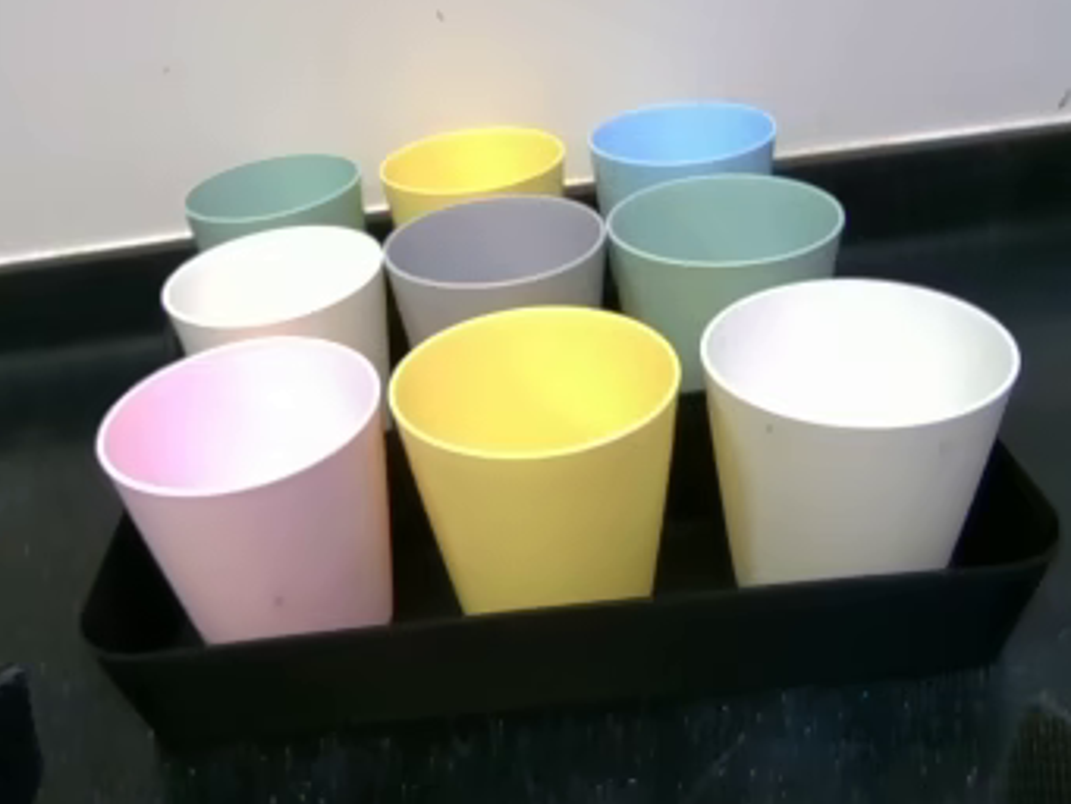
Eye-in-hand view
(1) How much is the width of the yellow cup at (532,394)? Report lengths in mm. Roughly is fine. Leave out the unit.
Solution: 64
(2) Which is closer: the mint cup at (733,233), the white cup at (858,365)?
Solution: white cup
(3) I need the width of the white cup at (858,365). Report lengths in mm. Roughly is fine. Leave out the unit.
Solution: 66
